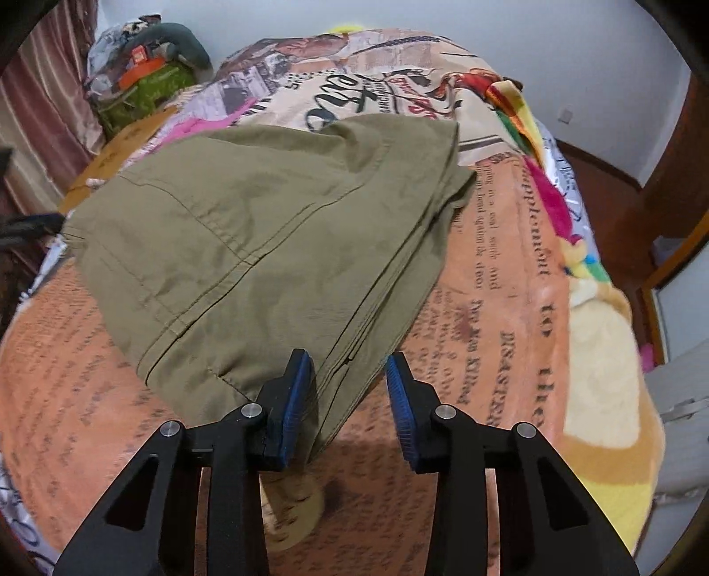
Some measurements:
Query: From this vantage point, how far off is the pants at (266,239)? Answer in centimetres. No need to be exact. Answer "null" if you can't see it.
Result: 15 centimeters.
